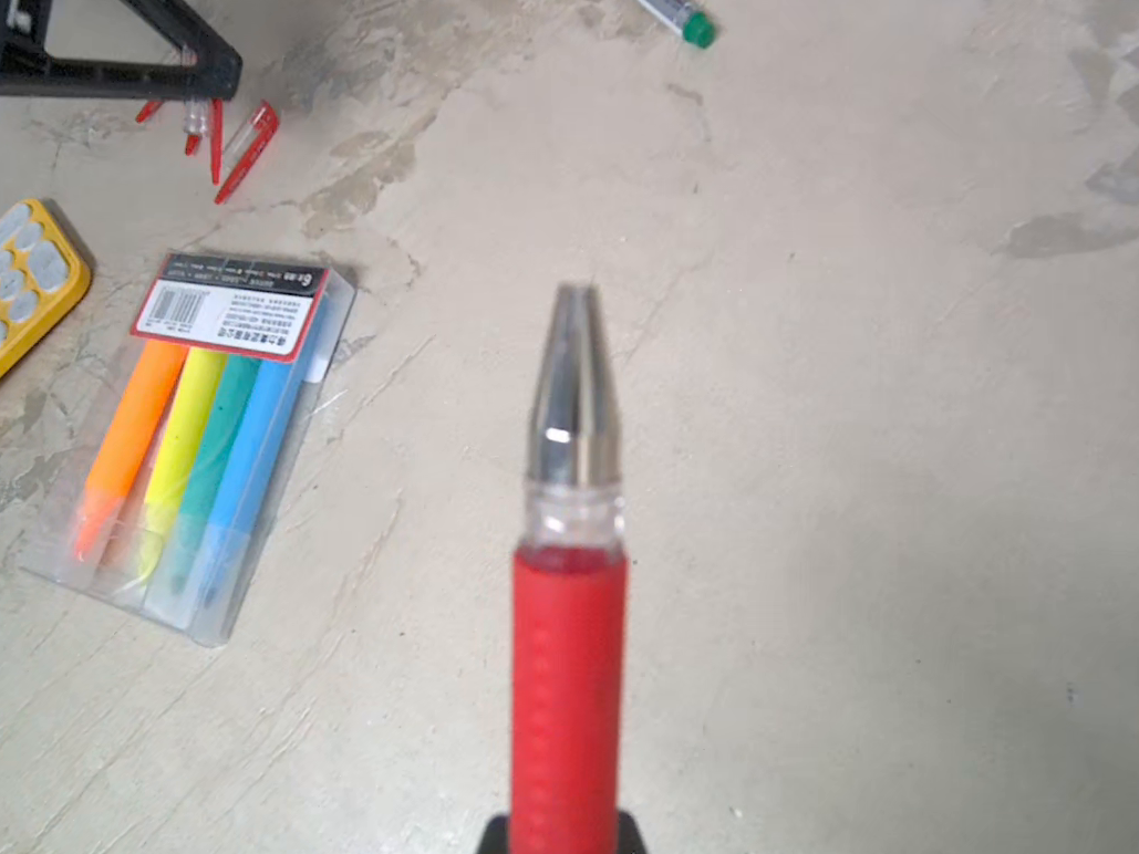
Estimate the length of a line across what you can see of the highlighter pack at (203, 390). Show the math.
Real span ≈ 13.2 cm
Endpoints: (122, 606), (253, 259)
Span in pixels = √((253 − 122)² + (606 − 259)²) = 371 px
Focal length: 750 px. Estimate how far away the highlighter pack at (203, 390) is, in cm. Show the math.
Depth = focal length × real span ÷ span in pixels = 750 × 13.2 ÷ 371 = 26.7 cm
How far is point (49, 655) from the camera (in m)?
0.294
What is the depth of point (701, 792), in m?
0.200
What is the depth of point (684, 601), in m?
0.218
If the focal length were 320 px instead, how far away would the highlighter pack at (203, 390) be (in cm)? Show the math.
Depth = focal length × real span ÷ span in pixels = 320 × 13.2 ÷ 371 = 11.4 cm
